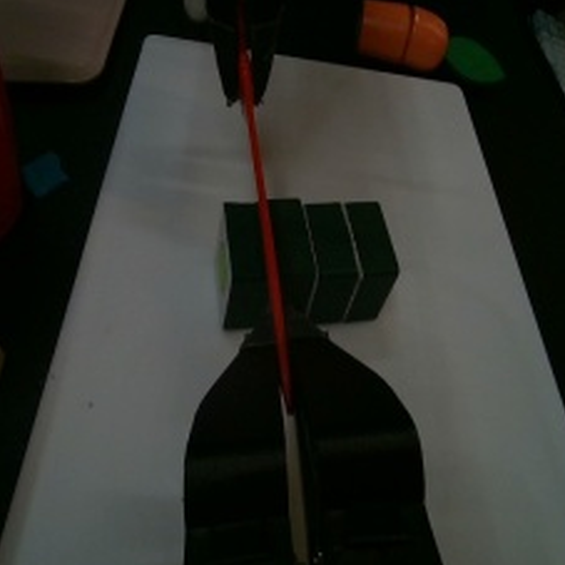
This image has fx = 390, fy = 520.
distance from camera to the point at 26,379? 0.172 meters
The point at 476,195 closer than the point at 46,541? No
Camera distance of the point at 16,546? 0.143 meters
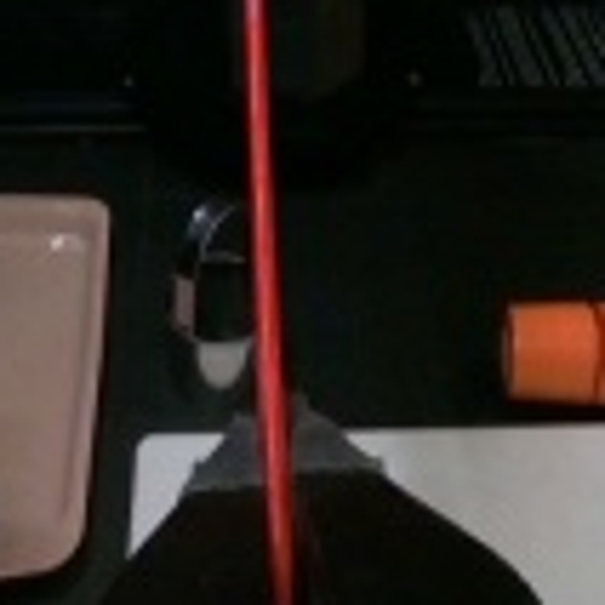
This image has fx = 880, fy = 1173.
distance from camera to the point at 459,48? 0.722 meters
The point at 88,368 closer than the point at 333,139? Yes
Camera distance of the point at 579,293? 0.507 meters
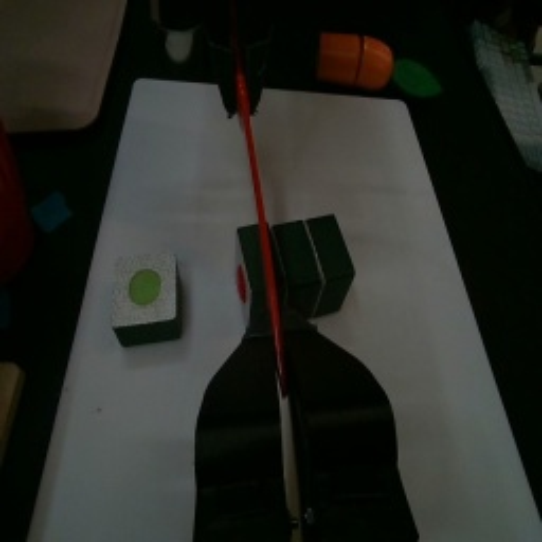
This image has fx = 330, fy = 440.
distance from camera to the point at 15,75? 0.295 meters
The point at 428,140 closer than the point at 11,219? No
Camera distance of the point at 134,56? 0.315 meters
